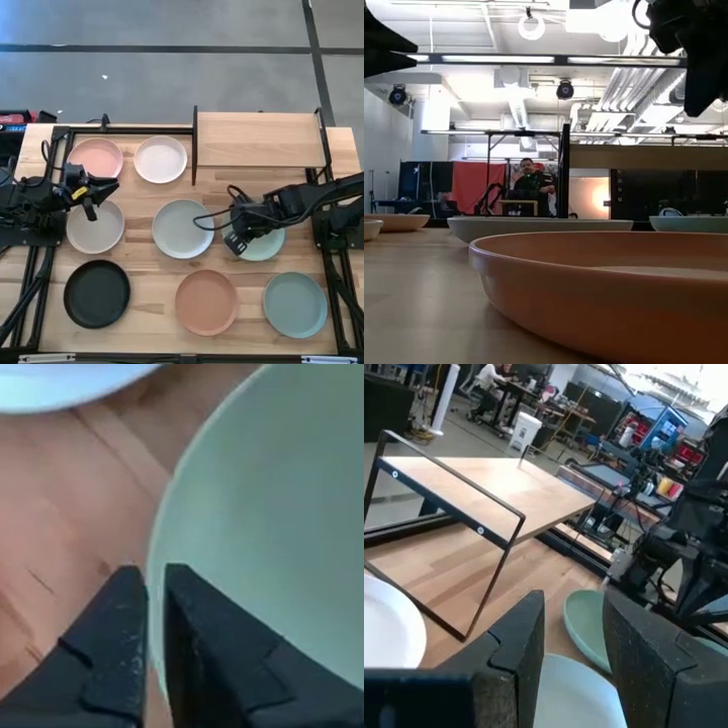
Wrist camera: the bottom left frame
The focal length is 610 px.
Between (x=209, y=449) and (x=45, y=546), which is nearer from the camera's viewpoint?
(x=209, y=449)

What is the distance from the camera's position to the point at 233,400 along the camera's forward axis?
0.702ft

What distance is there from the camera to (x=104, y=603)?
3.43 inches

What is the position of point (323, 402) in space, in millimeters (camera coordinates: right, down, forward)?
(50, -52, 222)

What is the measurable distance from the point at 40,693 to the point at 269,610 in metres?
0.188

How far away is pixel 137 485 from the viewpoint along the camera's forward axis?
248 mm

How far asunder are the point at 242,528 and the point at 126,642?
0.549 ft

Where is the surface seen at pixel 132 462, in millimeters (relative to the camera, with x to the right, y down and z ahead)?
(-21, -34, 247)

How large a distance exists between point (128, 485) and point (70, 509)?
2.7 cm

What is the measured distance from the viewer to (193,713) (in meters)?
0.084

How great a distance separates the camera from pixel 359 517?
237 mm

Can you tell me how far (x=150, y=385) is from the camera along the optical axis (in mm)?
241

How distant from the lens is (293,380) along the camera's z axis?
0.214m

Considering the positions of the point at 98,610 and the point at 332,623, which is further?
the point at 332,623

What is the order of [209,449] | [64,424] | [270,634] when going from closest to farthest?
1. [270,634]
2. [209,449]
3. [64,424]

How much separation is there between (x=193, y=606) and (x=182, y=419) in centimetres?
16.5

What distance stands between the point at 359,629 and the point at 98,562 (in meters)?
0.104

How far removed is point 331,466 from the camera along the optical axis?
0.765 feet

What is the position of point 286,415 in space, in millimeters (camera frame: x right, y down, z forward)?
(37, -47, 223)

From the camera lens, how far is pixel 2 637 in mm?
264

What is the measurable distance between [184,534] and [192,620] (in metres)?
0.150

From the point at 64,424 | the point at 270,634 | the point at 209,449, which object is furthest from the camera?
the point at 64,424

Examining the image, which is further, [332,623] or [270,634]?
[332,623]
